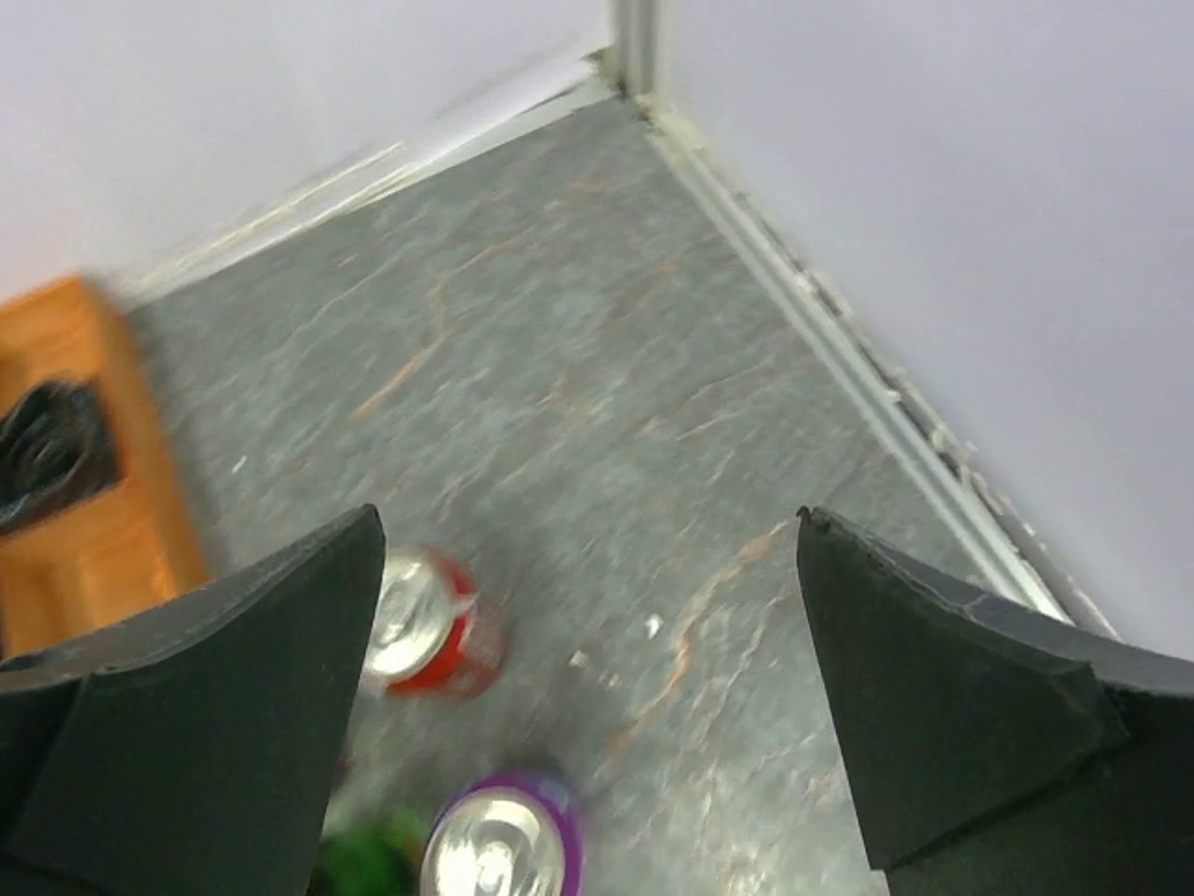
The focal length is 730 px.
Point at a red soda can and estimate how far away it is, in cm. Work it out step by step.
Pixel: (437, 639)
Edge pixels: (427, 691), (454, 560)
Span in pixels = sqrt((454 - 427)**2 + (691 - 560)**2) = 134 px
Actual span ~ 5.9 cm
Depth = focal length * actual span / span in pixels = 730 * 5.9 / 134 = 32.1 cm
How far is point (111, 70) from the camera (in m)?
0.42
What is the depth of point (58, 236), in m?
0.48
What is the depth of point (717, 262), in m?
0.51
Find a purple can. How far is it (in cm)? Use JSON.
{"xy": [508, 835], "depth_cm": 27.9}
